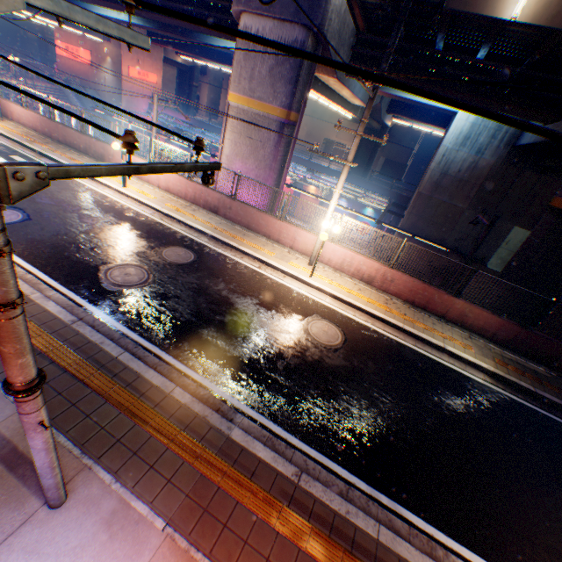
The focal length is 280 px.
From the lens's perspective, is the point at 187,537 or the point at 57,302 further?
the point at 57,302

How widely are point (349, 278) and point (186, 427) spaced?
28.1 ft

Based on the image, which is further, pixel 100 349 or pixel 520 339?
pixel 520 339

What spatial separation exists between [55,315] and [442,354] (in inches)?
425

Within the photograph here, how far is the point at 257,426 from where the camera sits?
17.9 feet

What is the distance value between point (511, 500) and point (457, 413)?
188cm

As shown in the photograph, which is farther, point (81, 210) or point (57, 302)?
point (81, 210)

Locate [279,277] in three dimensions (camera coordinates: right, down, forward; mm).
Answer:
(-50, -150, 10641)

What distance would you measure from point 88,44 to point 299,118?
4071cm

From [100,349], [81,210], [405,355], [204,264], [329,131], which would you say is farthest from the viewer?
[329,131]

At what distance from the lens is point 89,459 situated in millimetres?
4113

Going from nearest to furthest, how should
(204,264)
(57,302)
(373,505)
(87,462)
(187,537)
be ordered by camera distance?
(187,537) → (87,462) → (373,505) → (57,302) → (204,264)

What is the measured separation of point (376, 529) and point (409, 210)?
19569mm

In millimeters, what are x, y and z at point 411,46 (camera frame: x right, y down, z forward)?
(5790, -10430, 12477)

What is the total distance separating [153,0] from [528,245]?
23533mm

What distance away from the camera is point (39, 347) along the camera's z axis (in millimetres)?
5371

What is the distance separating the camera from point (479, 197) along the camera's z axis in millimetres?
18047

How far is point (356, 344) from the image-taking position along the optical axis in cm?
846

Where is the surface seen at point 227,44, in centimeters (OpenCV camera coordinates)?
(-401, -1784, 2119)

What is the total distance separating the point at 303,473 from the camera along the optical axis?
4758mm

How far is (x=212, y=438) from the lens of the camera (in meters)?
4.84

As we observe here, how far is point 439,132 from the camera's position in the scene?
30.9m

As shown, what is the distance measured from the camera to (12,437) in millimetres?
4090
